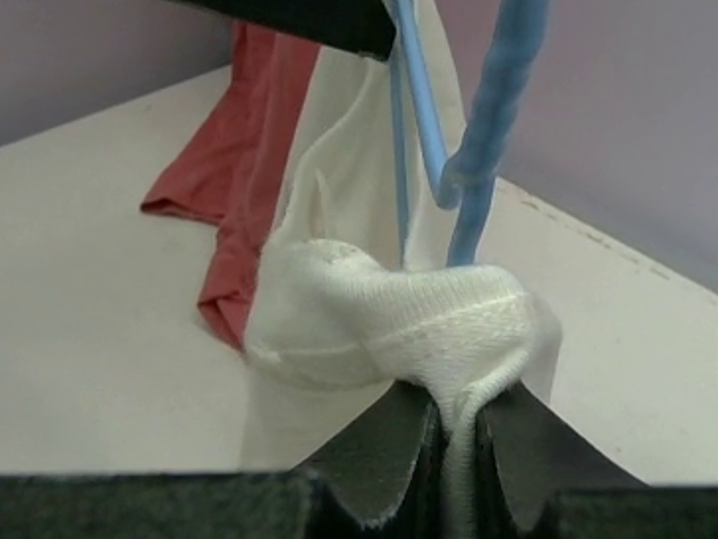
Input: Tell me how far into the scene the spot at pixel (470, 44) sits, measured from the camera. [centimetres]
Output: 79.9 cm
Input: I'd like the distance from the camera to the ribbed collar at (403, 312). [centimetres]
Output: 11.1 cm
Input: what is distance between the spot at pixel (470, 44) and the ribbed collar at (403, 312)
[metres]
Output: 0.738 m
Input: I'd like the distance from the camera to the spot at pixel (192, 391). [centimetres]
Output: 58.0 cm
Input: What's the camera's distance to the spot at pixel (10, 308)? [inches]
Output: 25.2 in
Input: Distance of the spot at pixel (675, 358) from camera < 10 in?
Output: No
